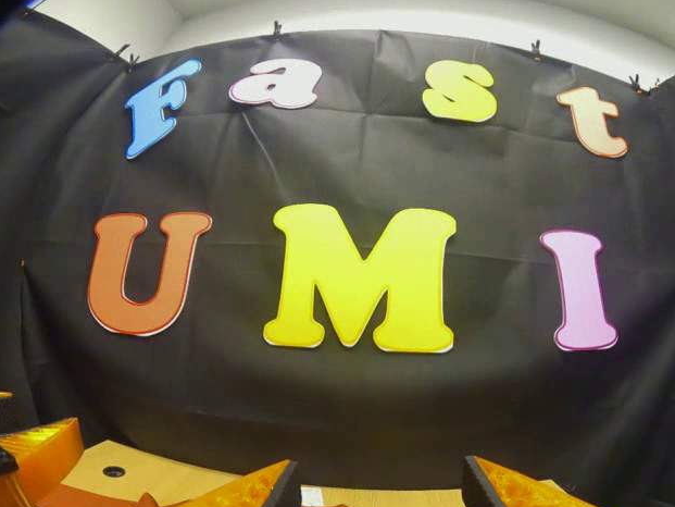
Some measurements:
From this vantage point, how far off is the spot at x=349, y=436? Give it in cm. 59.7 cm
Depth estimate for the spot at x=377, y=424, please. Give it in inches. 23.5 in
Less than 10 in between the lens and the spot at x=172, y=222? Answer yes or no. No
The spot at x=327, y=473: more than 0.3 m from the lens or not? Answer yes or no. Yes
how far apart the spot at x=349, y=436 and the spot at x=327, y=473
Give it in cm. 11.4 cm
